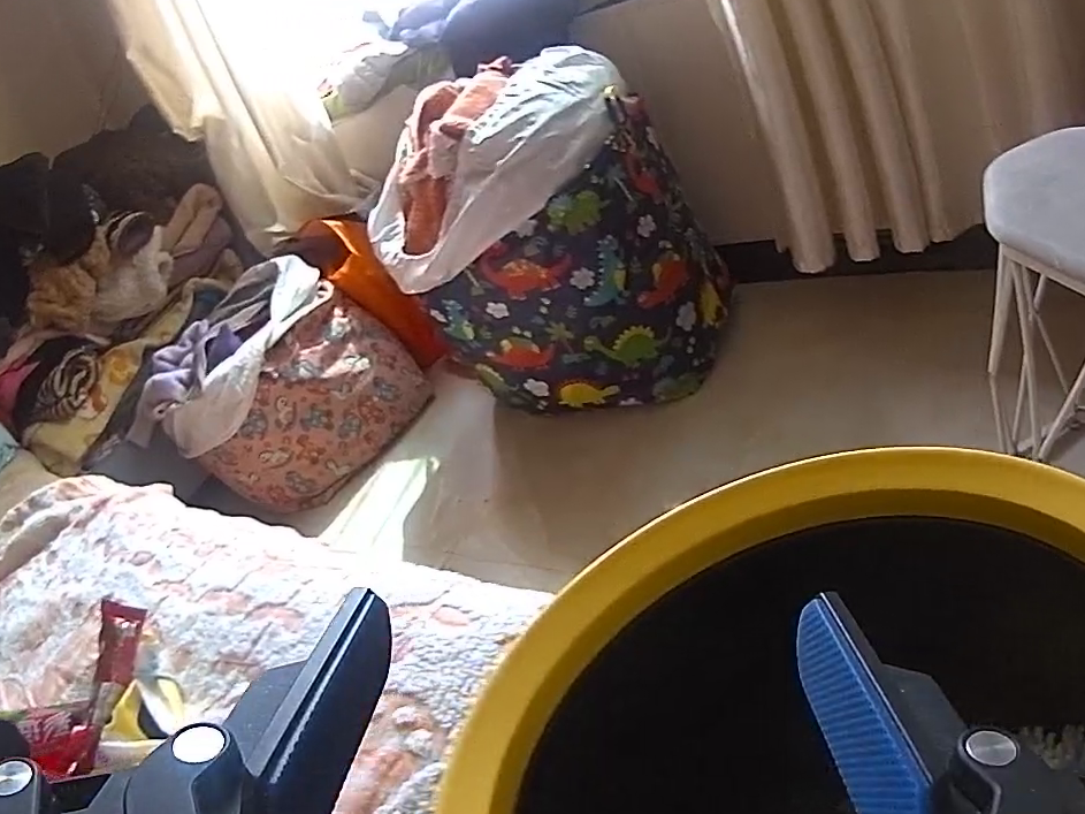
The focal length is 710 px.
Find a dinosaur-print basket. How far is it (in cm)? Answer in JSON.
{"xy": [602, 301], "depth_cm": 109.3}
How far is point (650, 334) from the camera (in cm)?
114.9
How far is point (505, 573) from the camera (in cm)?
106.0
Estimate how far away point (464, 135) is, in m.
0.98
